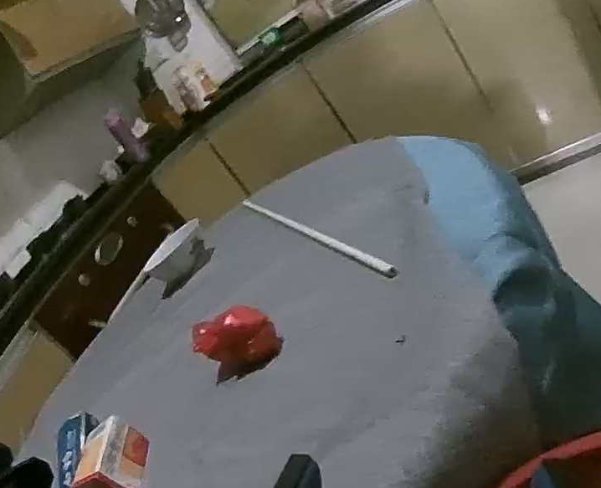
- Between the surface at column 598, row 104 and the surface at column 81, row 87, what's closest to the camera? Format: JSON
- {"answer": "surface at column 598, row 104"}
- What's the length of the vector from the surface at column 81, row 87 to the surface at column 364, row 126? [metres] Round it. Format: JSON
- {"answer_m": 1.3}
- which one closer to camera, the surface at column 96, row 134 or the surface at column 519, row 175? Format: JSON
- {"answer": "surface at column 519, row 175"}
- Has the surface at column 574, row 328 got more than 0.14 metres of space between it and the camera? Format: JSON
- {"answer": true}
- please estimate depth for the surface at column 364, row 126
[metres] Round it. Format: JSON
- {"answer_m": 1.6}
